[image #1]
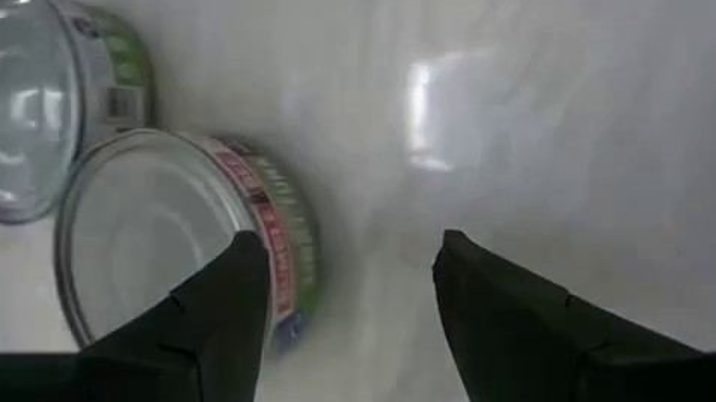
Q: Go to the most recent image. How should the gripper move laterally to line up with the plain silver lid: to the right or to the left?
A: Left
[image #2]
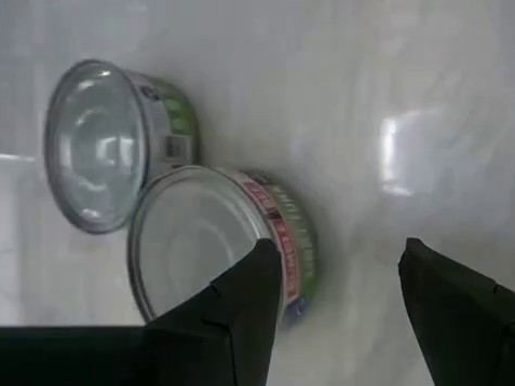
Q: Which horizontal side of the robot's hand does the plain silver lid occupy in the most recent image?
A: Left
